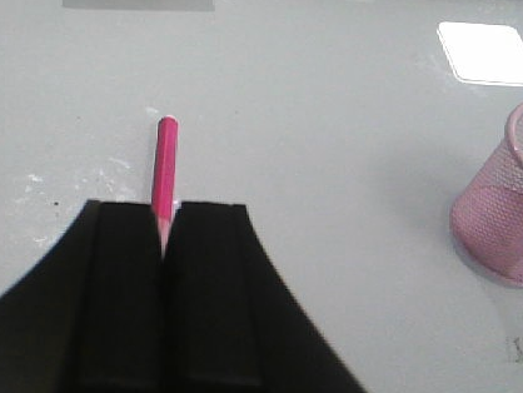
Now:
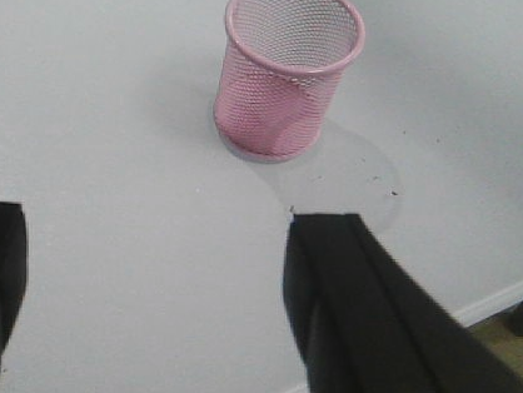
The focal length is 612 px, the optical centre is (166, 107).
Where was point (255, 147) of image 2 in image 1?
[490, 261]
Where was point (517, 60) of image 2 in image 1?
out of view
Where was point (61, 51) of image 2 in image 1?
[308, 104]
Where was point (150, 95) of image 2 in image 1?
[386, 172]
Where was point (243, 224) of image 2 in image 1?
[458, 334]
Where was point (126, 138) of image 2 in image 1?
[354, 204]
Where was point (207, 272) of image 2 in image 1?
[409, 366]
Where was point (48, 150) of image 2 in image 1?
[276, 190]
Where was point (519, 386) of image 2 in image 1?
on the gripper
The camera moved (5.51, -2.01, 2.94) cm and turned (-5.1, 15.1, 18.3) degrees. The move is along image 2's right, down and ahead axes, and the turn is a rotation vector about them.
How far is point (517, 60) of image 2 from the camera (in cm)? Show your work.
In image 1: out of view, so can't triangulate
Depth by eye: about 52.1 cm
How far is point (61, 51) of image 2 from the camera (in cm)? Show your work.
In image 1: (308, 104)
Lens distortion: small
With the camera's turn undone = (308, 104) rotated by (5.1, -15.1, -18.3) degrees = (131, 32)
Shift in x = 131 - 61 = 70 px
Pixels from centre = 131 - 166 = -35 px
Depth = (focal length * move right - pixels from centre * move ahead) / shift = (612 * 5.51 - (-35) * 2.94) / 70 = (3372.12 - (-102.9)) / 70 = 3475.02 / 70 = 49.6 cm
